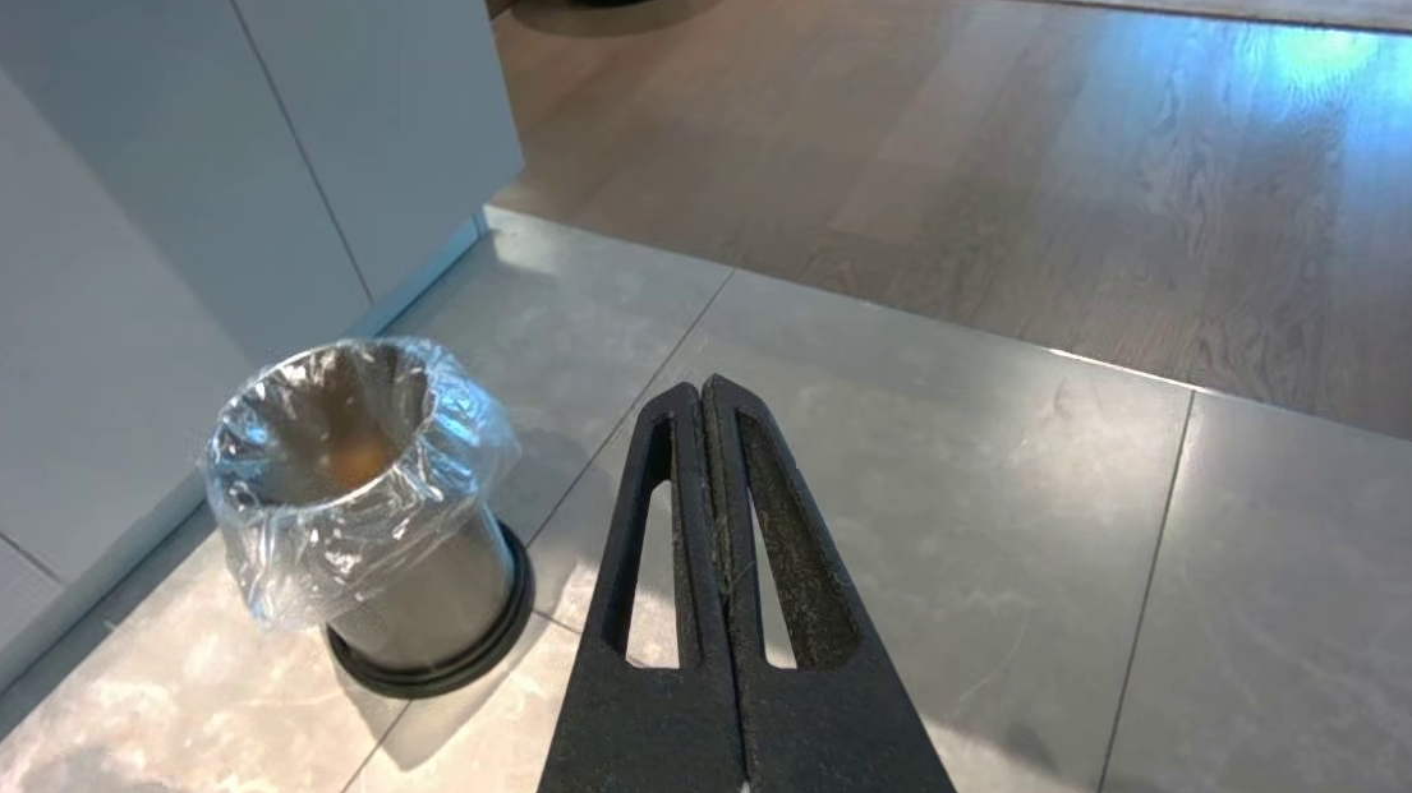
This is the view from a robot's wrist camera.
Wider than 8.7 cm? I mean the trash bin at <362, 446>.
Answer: yes
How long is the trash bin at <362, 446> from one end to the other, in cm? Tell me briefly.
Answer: End to end, the trash bin at <362, 446> spans about 35.1 cm.
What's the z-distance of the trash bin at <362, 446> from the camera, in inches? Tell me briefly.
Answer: In camera coordinates, the trash bin at <362, 446> has a depth of 30.1 in.
